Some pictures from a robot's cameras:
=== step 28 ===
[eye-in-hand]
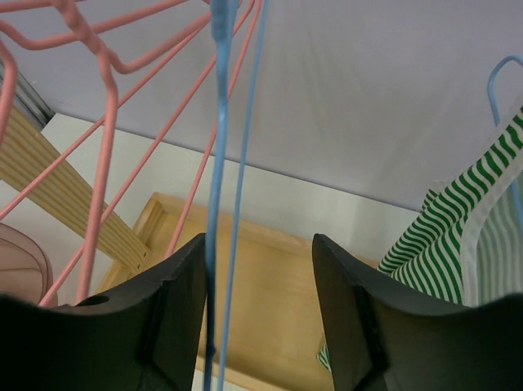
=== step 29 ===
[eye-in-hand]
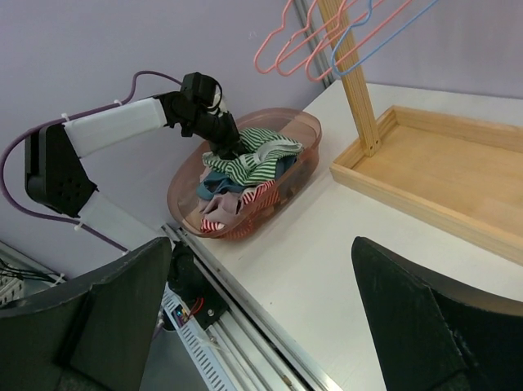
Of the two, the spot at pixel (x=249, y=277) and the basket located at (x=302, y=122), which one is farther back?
As for the spot at pixel (x=249, y=277) and the basket located at (x=302, y=122), the farther away is the basket located at (x=302, y=122).

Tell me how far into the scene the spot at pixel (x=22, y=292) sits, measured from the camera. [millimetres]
Seen from the camera, the spot at pixel (x=22, y=292) lies at a depth of 1051 mm.

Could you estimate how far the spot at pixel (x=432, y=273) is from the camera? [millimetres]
In camera coordinates, the spot at pixel (x=432, y=273) has a depth of 93 mm.

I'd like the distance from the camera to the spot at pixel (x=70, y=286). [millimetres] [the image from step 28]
Looking through the camera, the spot at pixel (x=70, y=286) is about 541 mm away.

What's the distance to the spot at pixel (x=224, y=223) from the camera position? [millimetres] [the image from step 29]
The estimated depth of the spot at pixel (x=224, y=223) from the camera is 699 mm.

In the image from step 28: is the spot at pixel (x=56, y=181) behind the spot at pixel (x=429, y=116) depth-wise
Nope.

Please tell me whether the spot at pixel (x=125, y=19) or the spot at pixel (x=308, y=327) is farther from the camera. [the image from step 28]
Of the spot at pixel (x=125, y=19) and the spot at pixel (x=308, y=327), the more remote from the camera is the spot at pixel (x=308, y=327).

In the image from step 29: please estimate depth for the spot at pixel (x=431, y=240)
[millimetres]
The photo places the spot at pixel (x=431, y=240) at a depth of 572 mm.

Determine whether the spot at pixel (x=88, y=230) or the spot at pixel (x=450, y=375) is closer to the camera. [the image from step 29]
From the camera's viewpoint, the closer of the spot at pixel (x=88, y=230) and the spot at pixel (x=450, y=375) is the spot at pixel (x=450, y=375).

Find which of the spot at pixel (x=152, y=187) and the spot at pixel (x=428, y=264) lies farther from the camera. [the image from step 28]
For the spot at pixel (x=152, y=187) versus the spot at pixel (x=428, y=264), the deeper object is the spot at pixel (x=152, y=187).

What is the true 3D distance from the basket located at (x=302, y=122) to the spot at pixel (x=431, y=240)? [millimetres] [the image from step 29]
In the real scene, the basket located at (x=302, y=122) and the spot at pixel (x=431, y=240) are separated by 437 mm, point to point.

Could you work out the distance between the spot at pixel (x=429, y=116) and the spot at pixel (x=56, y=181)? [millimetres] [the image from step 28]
The real-world distance between the spot at pixel (x=429, y=116) and the spot at pixel (x=56, y=181) is approximately 447 mm.

